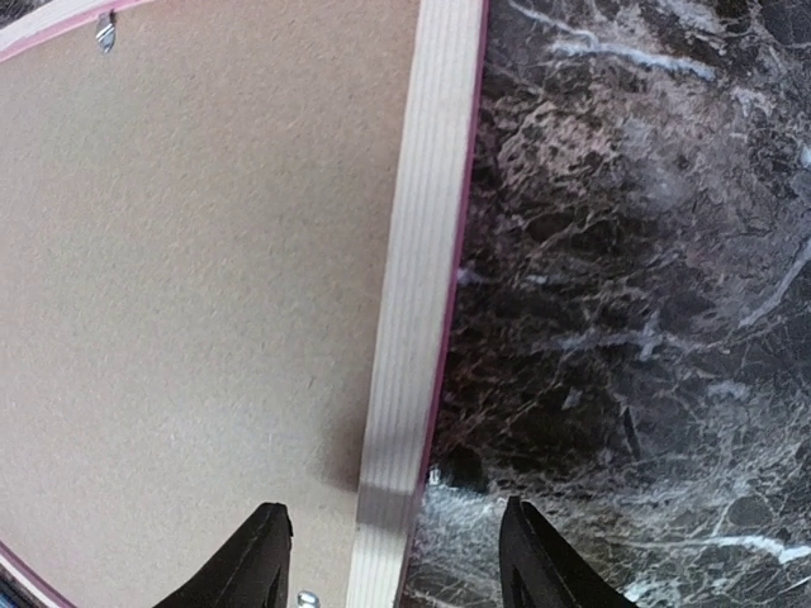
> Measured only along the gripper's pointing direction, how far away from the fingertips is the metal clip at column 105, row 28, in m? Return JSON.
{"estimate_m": 0.094}
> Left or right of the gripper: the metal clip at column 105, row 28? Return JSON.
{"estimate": "left"}
